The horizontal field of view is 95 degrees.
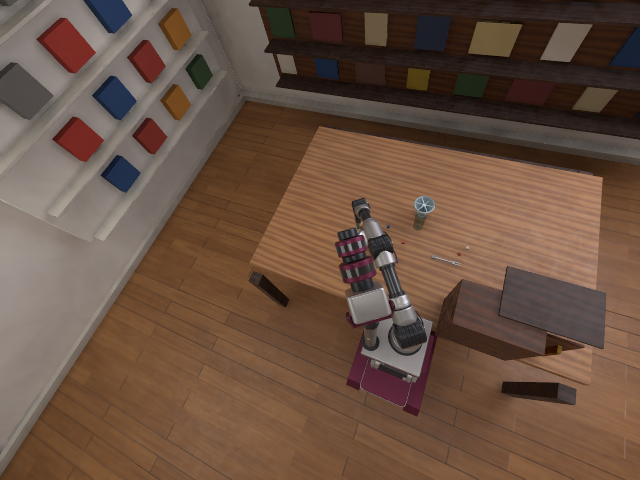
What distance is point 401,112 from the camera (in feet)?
10.837

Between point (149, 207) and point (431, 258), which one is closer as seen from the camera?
point (431, 258)

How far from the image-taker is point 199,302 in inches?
111.25

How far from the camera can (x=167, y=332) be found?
274.9cm

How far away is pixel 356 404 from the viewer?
225.6 cm

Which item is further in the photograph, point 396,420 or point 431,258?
point 396,420

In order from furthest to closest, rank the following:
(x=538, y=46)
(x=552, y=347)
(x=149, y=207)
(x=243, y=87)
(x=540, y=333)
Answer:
(x=243, y=87), (x=149, y=207), (x=538, y=46), (x=552, y=347), (x=540, y=333)

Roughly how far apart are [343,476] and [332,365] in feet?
2.384

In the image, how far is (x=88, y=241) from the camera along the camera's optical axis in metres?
2.427

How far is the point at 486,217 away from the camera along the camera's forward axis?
6.246 ft

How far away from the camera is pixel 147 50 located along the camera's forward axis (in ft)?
7.764

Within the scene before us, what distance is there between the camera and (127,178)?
2.514 meters

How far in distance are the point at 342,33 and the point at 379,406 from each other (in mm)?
3012

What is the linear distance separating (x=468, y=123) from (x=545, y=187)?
147.6 cm

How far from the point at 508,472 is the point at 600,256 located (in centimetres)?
182.4

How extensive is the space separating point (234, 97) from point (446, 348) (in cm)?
381.0

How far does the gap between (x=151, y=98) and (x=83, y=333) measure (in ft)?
7.420

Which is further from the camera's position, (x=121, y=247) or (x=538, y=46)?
(x=121, y=247)

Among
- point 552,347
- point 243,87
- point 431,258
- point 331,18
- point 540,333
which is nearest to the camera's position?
point 540,333

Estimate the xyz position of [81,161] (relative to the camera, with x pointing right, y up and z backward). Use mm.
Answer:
(-1794, 591, -2212)

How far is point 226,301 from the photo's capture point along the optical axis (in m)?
2.785

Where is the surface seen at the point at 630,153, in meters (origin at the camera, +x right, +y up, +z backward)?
(2.827, 0.788, -2.677)

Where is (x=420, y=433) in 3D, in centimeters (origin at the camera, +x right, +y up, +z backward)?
(72.3, -139.2, -211.6)
